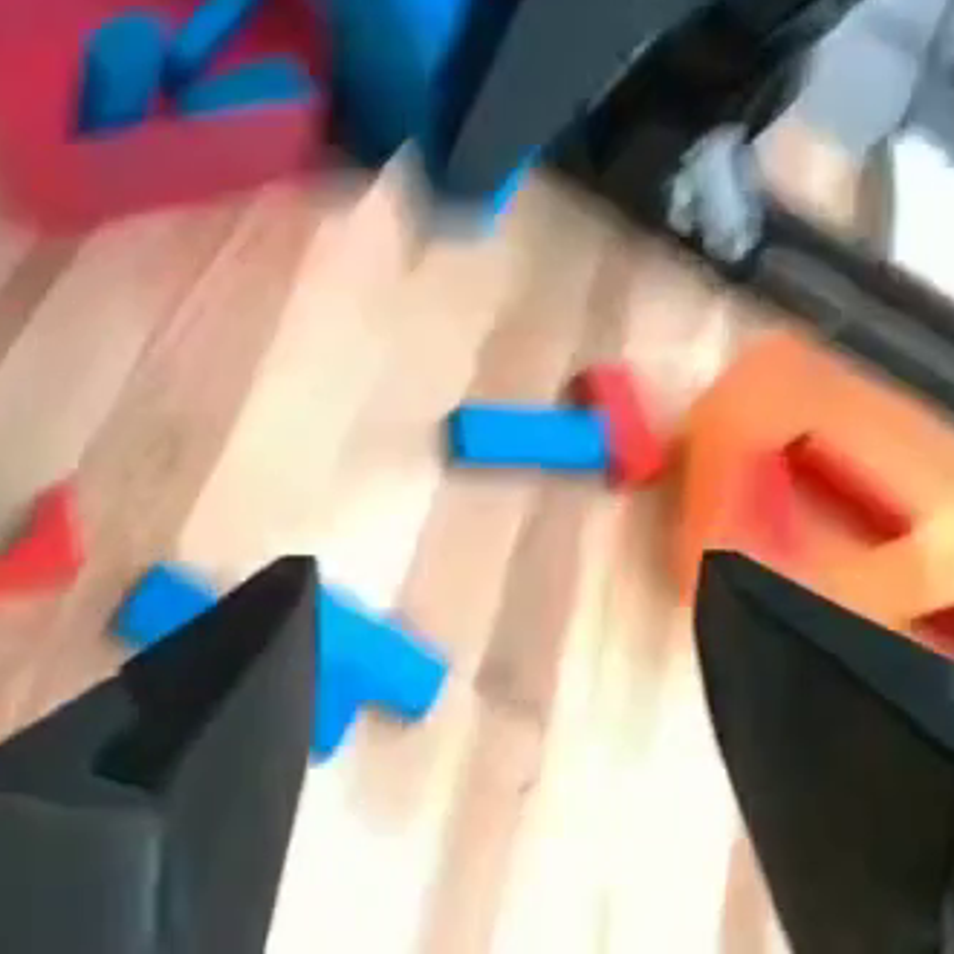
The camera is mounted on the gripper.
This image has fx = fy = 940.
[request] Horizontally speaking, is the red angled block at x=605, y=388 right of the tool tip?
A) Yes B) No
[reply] A) Yes
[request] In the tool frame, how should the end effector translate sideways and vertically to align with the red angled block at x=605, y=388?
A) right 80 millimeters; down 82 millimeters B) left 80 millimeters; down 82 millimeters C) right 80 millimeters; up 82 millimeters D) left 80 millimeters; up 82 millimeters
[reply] A) right 80 millimeters; down 82 millimeters
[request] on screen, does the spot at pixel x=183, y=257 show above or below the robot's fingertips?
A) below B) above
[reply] B) above
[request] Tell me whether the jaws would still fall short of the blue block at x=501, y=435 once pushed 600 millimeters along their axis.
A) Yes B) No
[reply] B) No
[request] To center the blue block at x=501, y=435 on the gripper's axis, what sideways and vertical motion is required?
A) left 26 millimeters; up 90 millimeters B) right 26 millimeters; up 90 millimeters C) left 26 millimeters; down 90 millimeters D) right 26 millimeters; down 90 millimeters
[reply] D) right 26 millimeters; down 90 millimeters
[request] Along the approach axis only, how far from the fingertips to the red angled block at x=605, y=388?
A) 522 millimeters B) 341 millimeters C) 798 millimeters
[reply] B) 341 millimeters
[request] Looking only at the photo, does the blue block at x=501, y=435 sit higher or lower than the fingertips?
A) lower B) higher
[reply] B) higher
